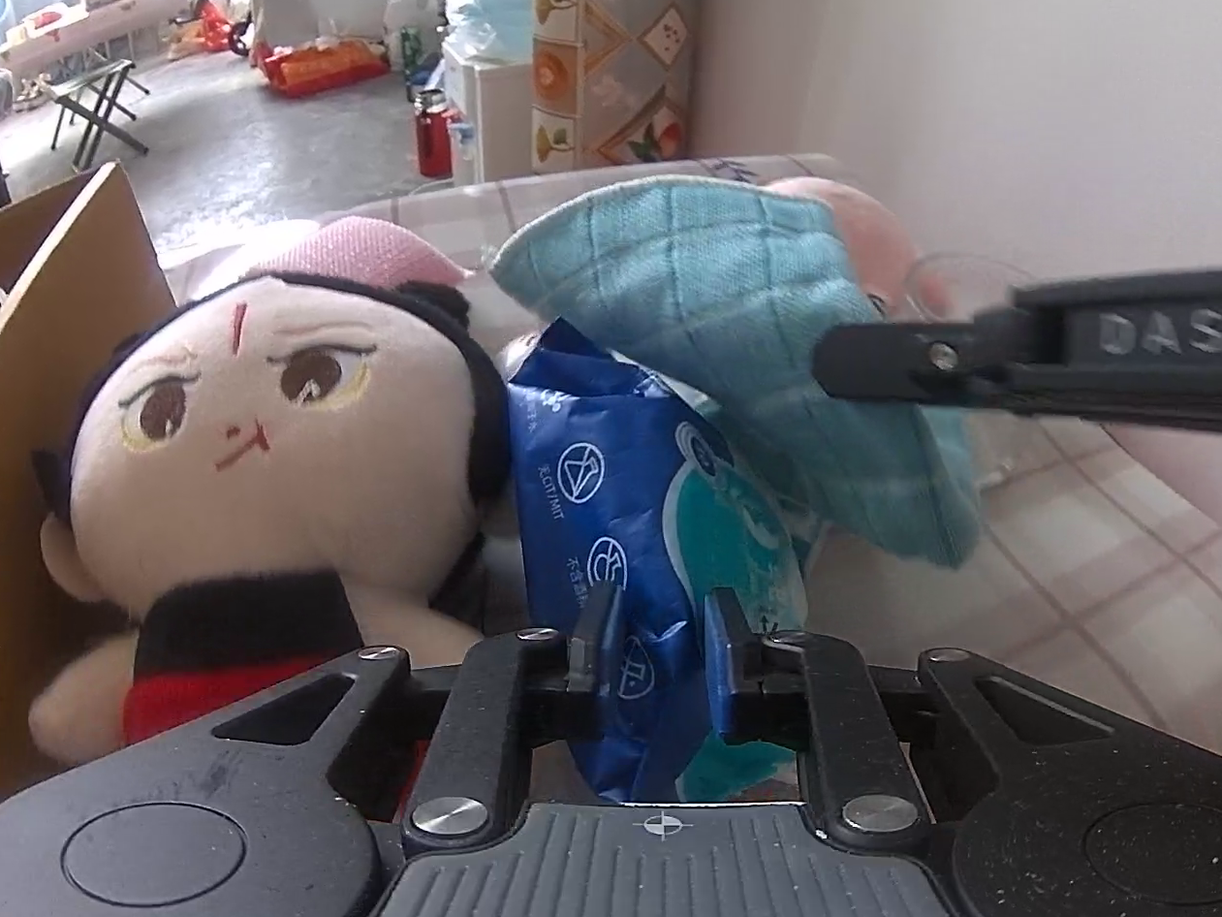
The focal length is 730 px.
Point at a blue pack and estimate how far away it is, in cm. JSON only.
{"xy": [654, 513], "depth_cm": 13.9}
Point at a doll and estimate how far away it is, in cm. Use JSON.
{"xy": [276, 435], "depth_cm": 15.9}
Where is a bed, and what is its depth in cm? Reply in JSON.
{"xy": [1101, 532], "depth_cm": 26.4}
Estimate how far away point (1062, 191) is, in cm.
43.5
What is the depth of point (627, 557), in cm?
13.8
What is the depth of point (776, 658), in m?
0.100
